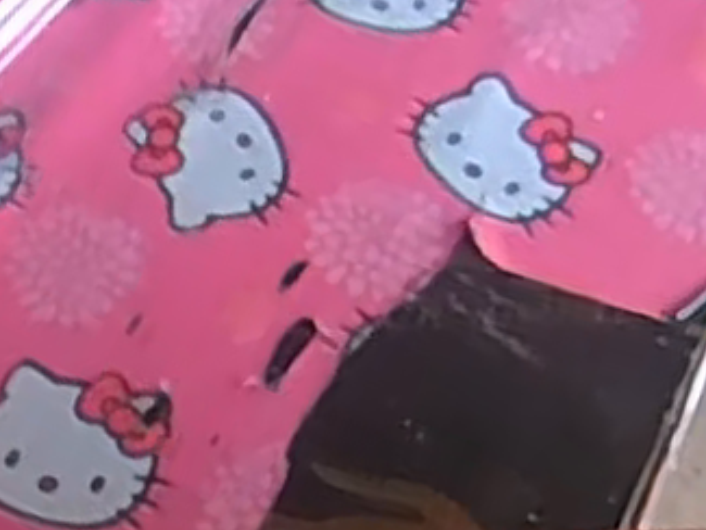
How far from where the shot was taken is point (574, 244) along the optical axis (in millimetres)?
721

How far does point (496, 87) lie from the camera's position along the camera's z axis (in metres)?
0.774

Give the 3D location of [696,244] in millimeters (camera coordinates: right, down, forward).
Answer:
(155, -10, 729)

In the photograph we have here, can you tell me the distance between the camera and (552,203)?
2.423ft

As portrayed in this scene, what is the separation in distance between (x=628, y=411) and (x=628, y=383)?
16 millimetres

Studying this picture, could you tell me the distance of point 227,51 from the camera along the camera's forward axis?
2.566ft

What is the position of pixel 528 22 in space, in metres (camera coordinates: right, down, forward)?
(0.090, -0.126, 0.806)

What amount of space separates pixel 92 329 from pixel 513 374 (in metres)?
0.186

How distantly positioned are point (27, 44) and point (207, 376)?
222 mm

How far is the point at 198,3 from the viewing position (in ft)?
2.616

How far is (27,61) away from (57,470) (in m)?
0.239

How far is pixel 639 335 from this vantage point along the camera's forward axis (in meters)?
0.696

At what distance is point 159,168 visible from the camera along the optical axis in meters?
0.734

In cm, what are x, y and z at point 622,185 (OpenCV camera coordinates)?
(12.6, -3.8, 74.6)

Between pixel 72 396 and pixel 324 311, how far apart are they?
12.0 cm

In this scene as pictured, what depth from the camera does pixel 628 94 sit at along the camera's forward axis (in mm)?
781

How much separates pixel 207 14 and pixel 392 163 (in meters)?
0.136

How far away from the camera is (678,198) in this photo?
2.443ft
